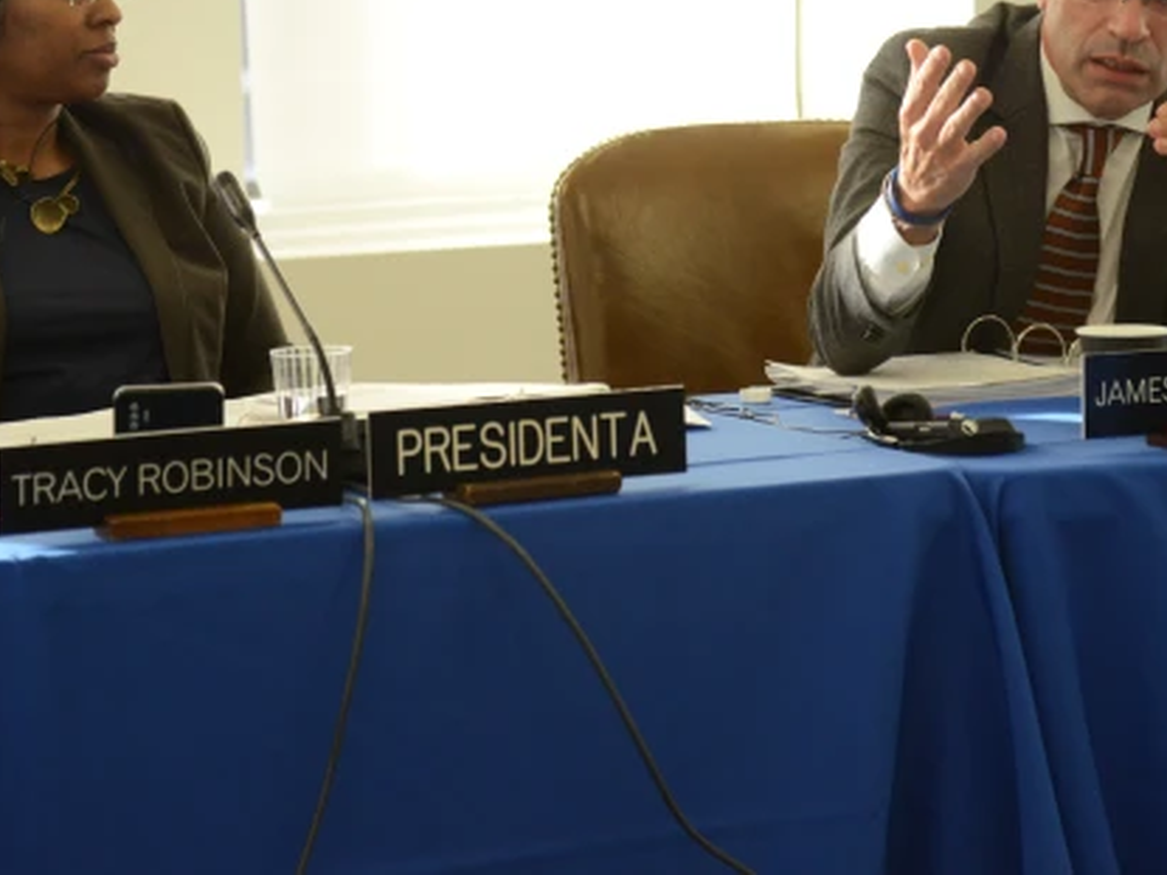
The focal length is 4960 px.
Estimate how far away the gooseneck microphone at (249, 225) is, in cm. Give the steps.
Edge pixels: (224, 171), (341, 416)
Physical size parallel to the image plane ≈ 21.3 cm
Apparent size = √((341 − 224)² + (416 − 171)²) = 272 px
Distance = focal length × physical size ÷ apparent size = 4960 × 21.3 ÷ 272 = 388.4 cm
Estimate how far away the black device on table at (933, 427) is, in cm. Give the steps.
Edge pixels: (852, 412), (1024, 437)
Physical size parallel to the image plane ≈ 13.6 cm
Apparent size = √((1024 − 852)² + (437 − 412)²) = 174 px
Distance = focal length × physical size ÷ apparent size = 4960 × 13.6 ÷ 174 = 387.7 cm
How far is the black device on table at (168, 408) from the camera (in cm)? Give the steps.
Edge pixels: (112, 411), (224, 402)
Physical size parallel to the image plane ≈ 8.7 cm
Apparent size = √((224 − 112)² + (411 − 402)²) = 112 px
Distance = focal length × physical size ÷ apparent size = 4960 × 8.7 ÷ 112 = 385.3 cm
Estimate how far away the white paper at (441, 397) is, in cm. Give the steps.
Edge pixels: (224, 416), (604, 385)
Physical size parallel to the image plane ≈ 31.3 cm
Apparent size = √((604 − 224)² + (416 − 385)²) = 381 px
Distance = focal length × physical size ÷ apparent size = 4960 × 31.3 ÷ 381 = 407.5 cm
